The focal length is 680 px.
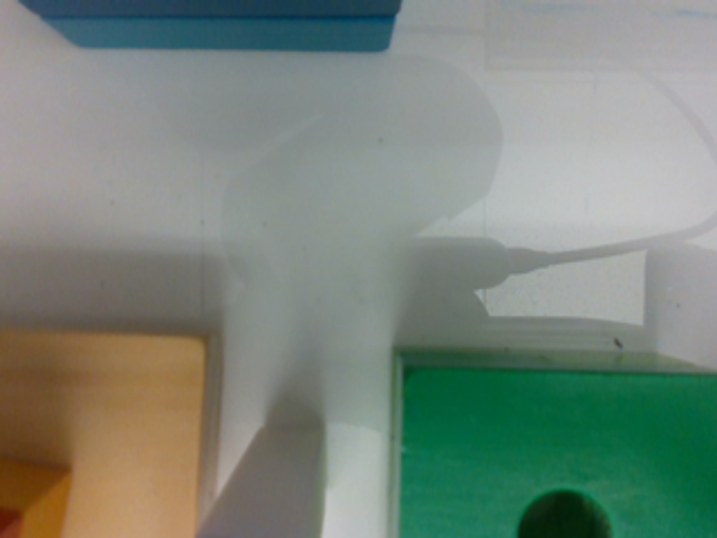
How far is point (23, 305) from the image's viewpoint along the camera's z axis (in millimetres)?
152

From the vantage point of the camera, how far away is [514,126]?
0.153 m

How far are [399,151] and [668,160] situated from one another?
0.060 metres

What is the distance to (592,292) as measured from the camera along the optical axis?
0.154 m

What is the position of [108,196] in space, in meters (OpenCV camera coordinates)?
(-0.055, -0.016, 0.152)

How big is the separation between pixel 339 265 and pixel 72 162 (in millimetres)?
63

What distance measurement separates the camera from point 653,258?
0.505 feet

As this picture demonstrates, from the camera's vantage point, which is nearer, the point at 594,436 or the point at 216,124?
the point at 594,436

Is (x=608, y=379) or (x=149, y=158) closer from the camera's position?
(x=608, y=379)

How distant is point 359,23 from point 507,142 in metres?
0.043

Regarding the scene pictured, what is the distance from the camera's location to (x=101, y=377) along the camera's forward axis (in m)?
0.134

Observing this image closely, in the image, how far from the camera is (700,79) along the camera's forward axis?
0.504 ft

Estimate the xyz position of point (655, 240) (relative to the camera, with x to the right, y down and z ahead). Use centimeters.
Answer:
(6.6, -0.6, 15.4)

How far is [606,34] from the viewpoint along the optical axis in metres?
0.153

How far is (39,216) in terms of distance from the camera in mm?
152

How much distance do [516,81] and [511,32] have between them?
0.43 inches

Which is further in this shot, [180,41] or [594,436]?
[180,41]

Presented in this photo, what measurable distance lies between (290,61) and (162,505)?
0.096 metres

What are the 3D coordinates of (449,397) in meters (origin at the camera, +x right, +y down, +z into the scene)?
(0.016, 0.024, 0.124)

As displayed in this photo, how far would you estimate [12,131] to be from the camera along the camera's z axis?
0.151 meters

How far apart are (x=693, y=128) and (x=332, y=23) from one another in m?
0.083
